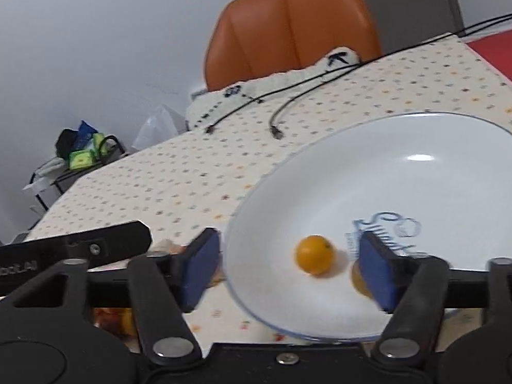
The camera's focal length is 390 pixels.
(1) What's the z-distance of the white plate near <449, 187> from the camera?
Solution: 25.2cm.
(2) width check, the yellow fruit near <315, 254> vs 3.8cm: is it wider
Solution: Nope.
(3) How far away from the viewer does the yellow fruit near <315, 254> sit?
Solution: 23.3cm.
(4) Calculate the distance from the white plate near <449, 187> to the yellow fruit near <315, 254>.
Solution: 10.5cm.
